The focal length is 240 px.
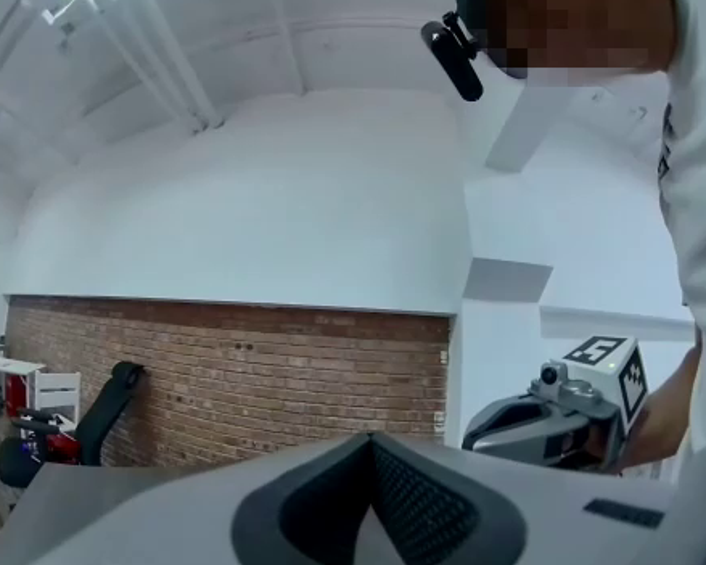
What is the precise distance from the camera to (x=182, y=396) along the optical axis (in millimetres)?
1173

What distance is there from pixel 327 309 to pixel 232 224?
72.5cm

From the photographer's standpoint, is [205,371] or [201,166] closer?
[205,371]

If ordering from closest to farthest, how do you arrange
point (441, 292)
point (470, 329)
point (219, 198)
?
point (470, 329), point (441, 292), point (219, 198)

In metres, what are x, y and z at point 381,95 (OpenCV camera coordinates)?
(0.192, -1.348, 1.549)

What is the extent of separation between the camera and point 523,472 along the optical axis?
0.053m

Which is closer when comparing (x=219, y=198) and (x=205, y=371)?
(x=205, y=371)

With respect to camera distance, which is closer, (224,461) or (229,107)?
(224,461)

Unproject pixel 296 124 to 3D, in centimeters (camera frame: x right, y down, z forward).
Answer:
(-38.0, -106.8, 150.8)

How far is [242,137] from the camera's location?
1.525 m

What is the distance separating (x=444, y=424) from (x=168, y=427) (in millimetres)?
1613

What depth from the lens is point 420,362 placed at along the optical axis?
1.132 m

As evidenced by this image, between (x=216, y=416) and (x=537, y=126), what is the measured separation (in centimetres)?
208.5

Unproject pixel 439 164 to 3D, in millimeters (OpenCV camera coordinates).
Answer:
(492, -691, 1314)

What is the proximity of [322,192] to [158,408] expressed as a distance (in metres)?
1.632

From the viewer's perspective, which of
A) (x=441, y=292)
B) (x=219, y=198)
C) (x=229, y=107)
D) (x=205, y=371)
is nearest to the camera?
(x=441, y=292)

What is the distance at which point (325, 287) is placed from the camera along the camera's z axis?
114.6 centimetres

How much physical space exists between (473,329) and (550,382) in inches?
33.93

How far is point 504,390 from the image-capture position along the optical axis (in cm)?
87.8

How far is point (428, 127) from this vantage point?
141.4 centimetres

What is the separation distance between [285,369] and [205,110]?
6.181ft

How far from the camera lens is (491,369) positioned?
2.995ft

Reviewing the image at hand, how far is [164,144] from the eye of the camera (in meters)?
1.641
